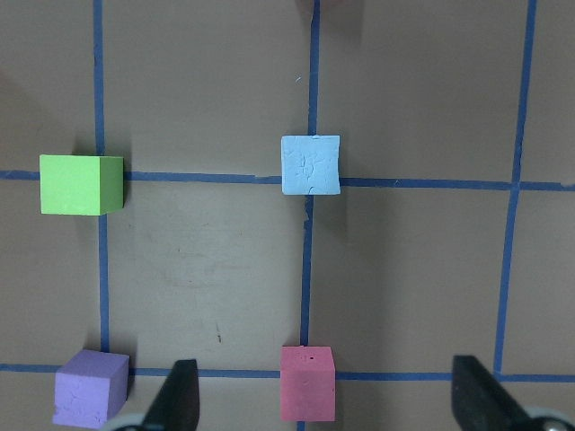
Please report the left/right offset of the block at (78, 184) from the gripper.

left: 22.7 centimeters

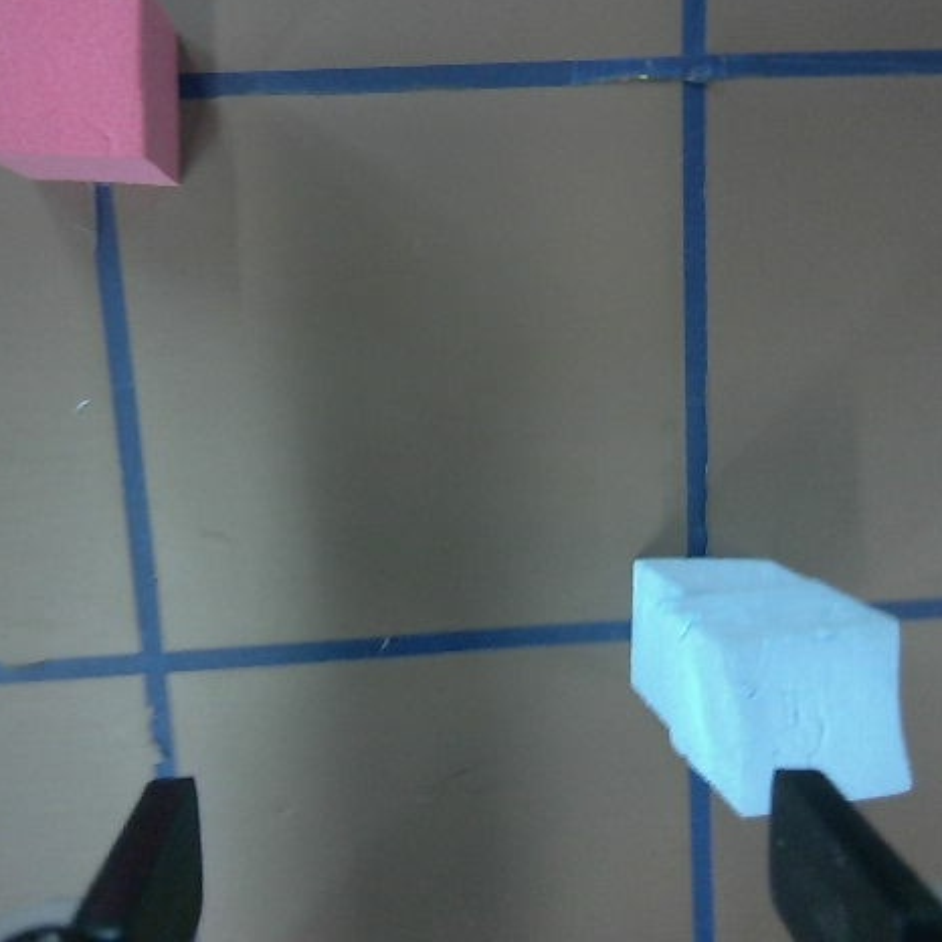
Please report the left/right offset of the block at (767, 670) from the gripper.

right: 10.4 centimeters

